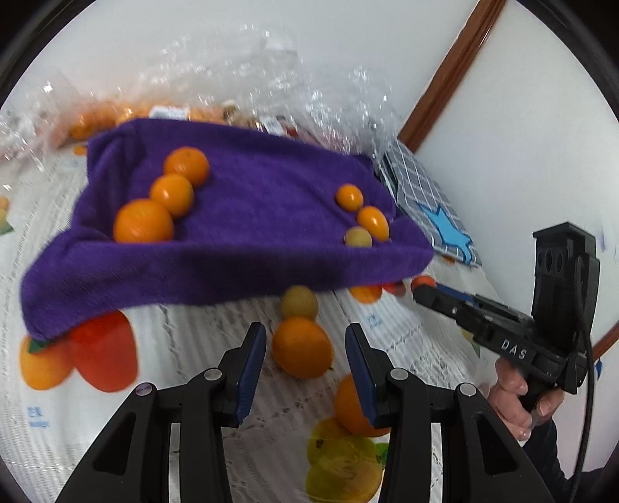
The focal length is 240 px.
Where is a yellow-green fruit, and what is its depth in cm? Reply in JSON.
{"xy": [298, 302], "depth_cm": 14.2}
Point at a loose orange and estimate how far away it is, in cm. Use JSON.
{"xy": [303, 347], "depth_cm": 11.4}
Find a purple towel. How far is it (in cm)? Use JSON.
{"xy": [247, 231], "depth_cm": 18.5}
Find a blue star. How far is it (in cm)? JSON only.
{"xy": [449, 231], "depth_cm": 38.6}
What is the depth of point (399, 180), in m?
0.373
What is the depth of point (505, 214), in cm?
45.1
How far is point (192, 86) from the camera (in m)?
0.245
